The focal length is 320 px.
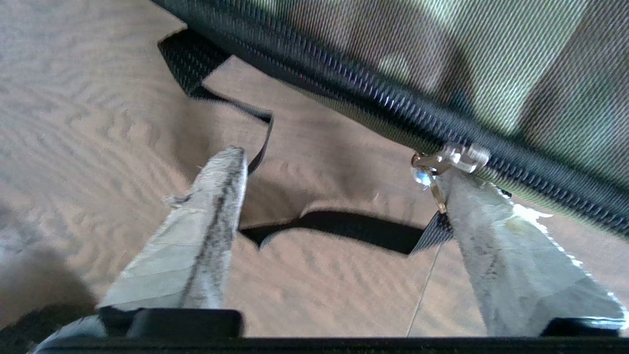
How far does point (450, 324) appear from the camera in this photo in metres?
0.264

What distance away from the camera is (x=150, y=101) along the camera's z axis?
12.40 inches

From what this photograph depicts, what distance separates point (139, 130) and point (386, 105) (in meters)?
0.317

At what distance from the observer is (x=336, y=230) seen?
27.9 cm

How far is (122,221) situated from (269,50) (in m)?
0.355

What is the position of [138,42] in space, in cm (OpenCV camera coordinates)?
(-17.2, -13.2, 30.4)

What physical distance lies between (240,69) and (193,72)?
0.467 ft

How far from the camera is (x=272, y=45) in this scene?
93 millimetres

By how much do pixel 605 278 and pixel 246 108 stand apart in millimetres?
302

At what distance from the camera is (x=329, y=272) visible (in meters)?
0.291

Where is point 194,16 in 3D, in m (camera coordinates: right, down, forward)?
(-0.039, -0.053, 0.102)

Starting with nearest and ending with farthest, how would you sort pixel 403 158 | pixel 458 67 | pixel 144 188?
1. pixel 458 67
2. pixel 403 158
3. pixel 144 188

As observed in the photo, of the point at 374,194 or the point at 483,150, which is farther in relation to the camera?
the point at 374,194

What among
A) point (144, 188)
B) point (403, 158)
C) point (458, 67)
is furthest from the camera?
point (144, 188)

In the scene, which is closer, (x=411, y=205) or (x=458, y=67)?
(x=458, y=67)

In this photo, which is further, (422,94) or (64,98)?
(64,98)

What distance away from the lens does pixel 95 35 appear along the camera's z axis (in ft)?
1.050

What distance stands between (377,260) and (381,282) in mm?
21

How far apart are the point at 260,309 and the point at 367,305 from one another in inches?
4.51

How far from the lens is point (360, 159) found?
257 millimetres

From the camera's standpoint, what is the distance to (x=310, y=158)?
0.273 metres

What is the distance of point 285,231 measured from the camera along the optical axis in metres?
0.297

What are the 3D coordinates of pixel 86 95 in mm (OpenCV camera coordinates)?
(-250, -91, 342)
